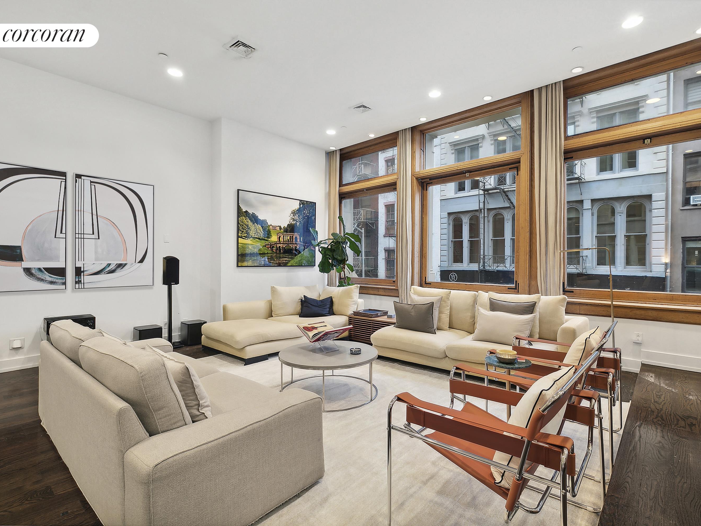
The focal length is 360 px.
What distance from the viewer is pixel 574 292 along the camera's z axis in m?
4.18

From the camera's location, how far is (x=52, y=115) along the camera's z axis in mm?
4112

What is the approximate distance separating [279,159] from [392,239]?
2301 mm

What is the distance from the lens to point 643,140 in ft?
12.4

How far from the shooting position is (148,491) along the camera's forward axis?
1264 millimetres

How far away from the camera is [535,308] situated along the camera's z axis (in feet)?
11.9

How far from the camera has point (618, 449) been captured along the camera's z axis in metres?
1.98

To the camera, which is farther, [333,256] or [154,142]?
[333,256]

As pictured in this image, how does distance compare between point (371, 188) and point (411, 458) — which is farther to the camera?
point (371, 188)

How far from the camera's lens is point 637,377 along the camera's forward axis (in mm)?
3297

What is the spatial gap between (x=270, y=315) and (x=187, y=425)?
3805mm

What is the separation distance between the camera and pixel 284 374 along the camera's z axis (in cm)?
376

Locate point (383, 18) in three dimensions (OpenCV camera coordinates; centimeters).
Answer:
(28, -207, 303)

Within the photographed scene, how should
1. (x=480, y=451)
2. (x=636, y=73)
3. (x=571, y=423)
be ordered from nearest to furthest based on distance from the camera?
(x=480, y=451)
(x=571, y=423)
(x=636, y=73)

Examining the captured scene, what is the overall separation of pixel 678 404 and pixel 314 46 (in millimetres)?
4262

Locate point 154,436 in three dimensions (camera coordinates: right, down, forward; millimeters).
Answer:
(-767, 682, 1435)

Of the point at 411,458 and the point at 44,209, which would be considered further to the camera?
the point at 44,209

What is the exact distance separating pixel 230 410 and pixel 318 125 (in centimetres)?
463

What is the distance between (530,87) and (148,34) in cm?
411

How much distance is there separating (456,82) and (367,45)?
127 cm

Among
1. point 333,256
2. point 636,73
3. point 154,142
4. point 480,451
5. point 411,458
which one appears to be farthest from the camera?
point 333,256

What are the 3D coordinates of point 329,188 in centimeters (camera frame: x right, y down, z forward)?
(-39, -139, 678)

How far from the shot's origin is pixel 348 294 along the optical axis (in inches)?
214
